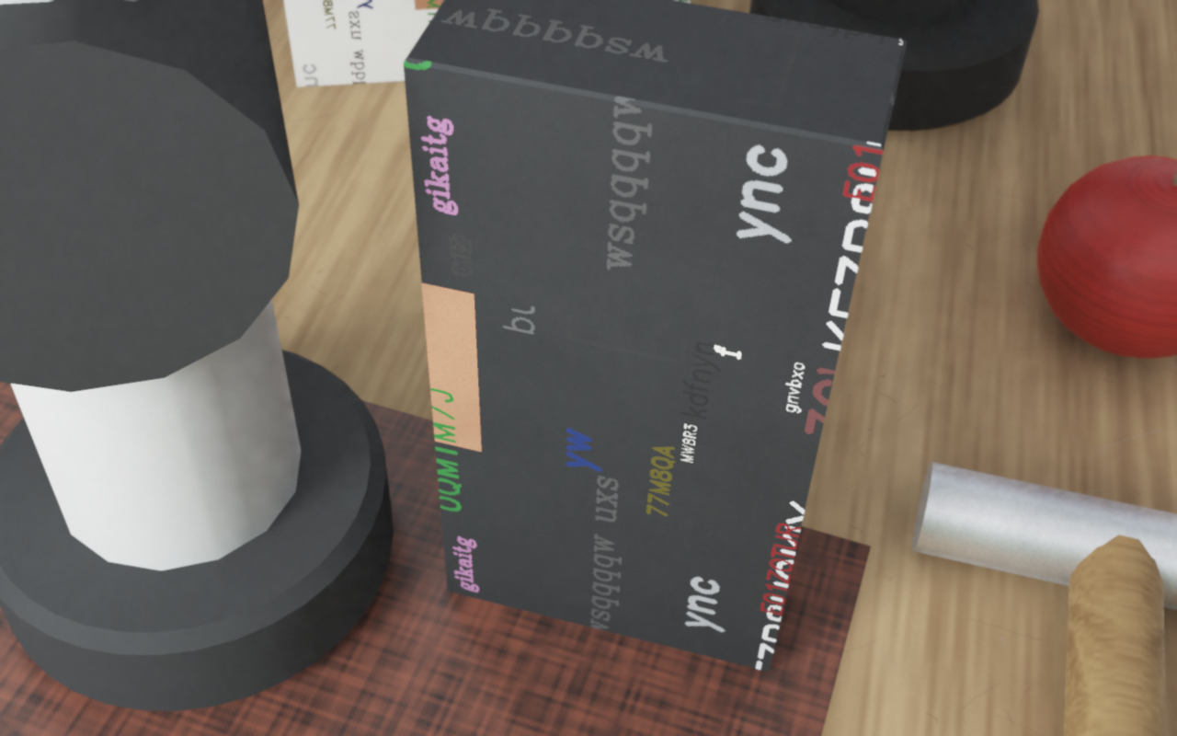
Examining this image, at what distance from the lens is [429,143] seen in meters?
0.284

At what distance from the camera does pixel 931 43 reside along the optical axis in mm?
538

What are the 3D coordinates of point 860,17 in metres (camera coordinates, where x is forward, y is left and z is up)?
(0.550, -0.107, 0.138)

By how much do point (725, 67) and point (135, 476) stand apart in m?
0.170

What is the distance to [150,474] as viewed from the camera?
0.335 metres

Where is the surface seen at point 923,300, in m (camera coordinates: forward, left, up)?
(0.490, -0.117, 0.024)

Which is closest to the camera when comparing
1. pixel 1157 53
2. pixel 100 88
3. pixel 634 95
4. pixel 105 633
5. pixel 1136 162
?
pixel 100 88

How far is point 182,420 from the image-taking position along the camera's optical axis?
0.325 metres

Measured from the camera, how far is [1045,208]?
1.726ft

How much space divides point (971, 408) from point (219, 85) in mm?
285

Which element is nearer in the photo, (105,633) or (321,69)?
(105,633)

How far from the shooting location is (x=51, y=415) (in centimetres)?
32.2

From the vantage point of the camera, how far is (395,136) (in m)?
0.547

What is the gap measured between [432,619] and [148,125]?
186 millimetres

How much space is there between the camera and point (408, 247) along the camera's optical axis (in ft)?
1.648

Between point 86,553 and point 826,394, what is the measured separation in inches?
7.72

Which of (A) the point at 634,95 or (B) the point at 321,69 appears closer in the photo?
(A) the point at 634,95
